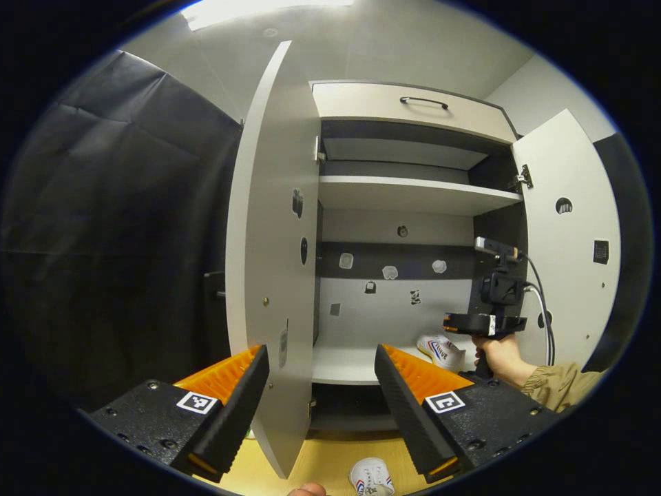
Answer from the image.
Give the depth of the shoe cabinet seen at (415,103) relative to the camera.
Options: 15.1 inches | 21.8 inches
-> 15.1 inches
Which is nearer to the camera, would you say: the bottom shelf seen at (350,362) or the spot at (246,372)?
Options: the spot at (246,372) | the bottom shelf seen at (350,362)
-> the spot at (246,372)
Distance to the spot at (414,100) exceeds distance to the spot at (399,401) by how much?
Options: 12.1 inches | 19.9 inches
-> 12.1 inches
So how far away from us is the spot at (480,190) in this picture?
Options: 6.6 inches | 14.3 inches | 4.4 inches | 9.7 inches
-> 14.3 inches
What distance is the spot at (175,195) from the camera at?
Options: 12.7 inches | 22.0 inches
-> 22.0 inches
Report the point-to-point distance between the bottom shelf seen at (350,362) and the spot at (341,115).
Options: 6.9 inches | 13.5 inches | 26.2 inches | 3.6 inches
-> 26.2 inches
Tell me the distance from the camera to the spot at (449,346).
Options: 16.5 inches | 8.5 inches
-> 16.5 inches
what is distance of the spot at (341,115) to the camera
Options: 27.5 inches | 8.7 inches | 49.1 inches | 15.5 inches
-> 15.5 inches
